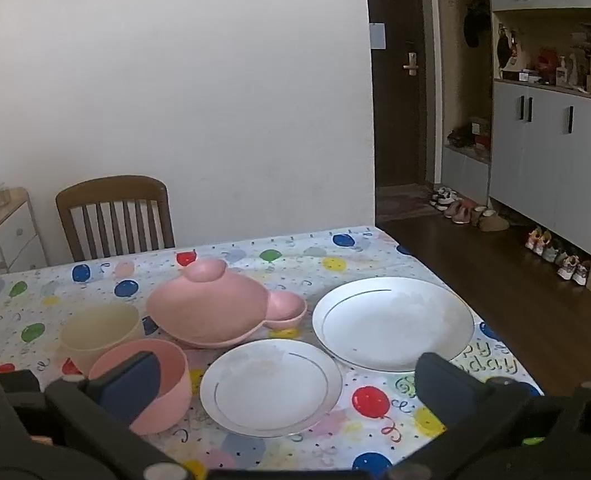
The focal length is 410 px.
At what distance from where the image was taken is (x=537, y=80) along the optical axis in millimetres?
2176

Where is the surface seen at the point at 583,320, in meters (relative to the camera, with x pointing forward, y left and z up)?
(1.599, -1.376, -0.364)

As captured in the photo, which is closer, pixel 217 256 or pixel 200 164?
pixel 217 256

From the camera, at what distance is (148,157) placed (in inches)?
53.03

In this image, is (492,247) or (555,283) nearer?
(555,283)

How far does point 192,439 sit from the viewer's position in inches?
14.85

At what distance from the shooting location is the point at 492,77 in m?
2.382

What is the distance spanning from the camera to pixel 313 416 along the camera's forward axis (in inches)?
15.68

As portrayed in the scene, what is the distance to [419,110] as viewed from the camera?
10.322 feet

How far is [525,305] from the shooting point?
5.772 ft

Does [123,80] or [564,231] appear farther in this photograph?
[564,231]

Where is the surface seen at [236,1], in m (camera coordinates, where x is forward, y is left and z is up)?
(1.212, 0.195, 0.800)

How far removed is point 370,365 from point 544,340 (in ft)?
4.819

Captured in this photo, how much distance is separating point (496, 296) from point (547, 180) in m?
0.789

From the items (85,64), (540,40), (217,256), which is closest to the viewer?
(217,256)

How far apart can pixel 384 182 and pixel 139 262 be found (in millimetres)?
2801

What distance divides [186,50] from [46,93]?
1.671 ft

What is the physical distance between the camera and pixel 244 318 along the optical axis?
56.9 centimetres

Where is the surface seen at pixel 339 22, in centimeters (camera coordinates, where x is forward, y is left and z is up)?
(130.2, -15.4, 76.1)

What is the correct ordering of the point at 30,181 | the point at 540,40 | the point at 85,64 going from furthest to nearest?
the point at 540,40, the point at 30,181, the point at 85,64

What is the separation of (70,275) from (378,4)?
2982 mm

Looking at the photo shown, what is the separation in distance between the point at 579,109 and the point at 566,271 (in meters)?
0.875

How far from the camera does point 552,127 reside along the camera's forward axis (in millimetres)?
1908
